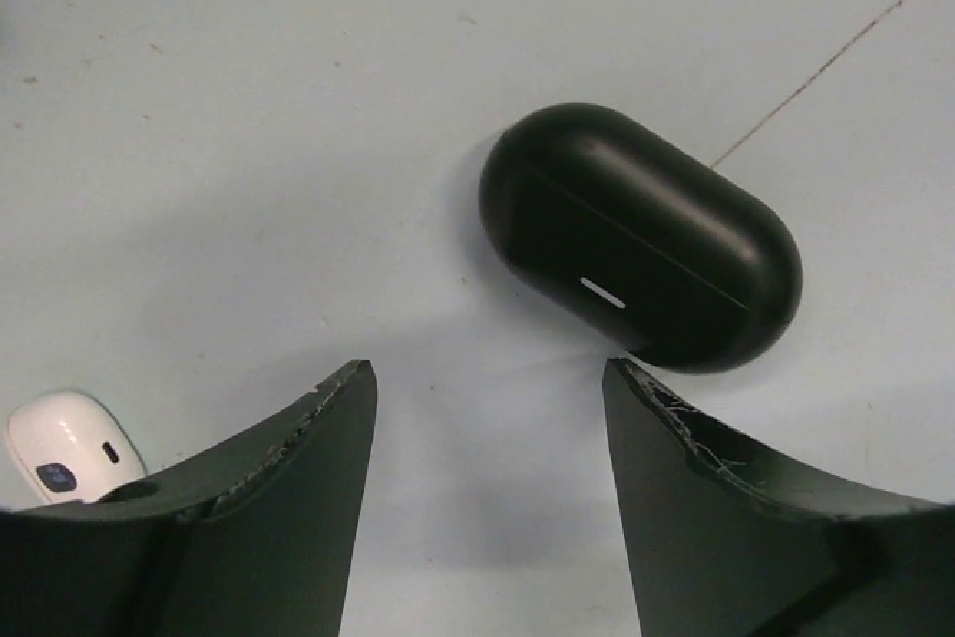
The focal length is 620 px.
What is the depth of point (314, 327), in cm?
18.1
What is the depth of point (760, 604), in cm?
6.2
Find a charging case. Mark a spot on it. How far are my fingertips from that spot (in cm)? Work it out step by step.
Where the fingertips would meet: at (489, 372), depth ~ 14.9 cm
Charging case: at (624, 228), depth ~ 11.5 cm
Forward = object depth - fingertip depth = 11.5 - 14.9 = -3.4 cm
Right of the fingertips ~ 2.5 cm
Down from the fingertips ~ -3.1 cm
Straight-line distance = sqrt(forward**2 + right**2 + down**2) = sqrt((-3.4)**2 + 2.5**2 + (-3.1)**2) = 5.2 cm
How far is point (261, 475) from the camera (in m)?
0.08
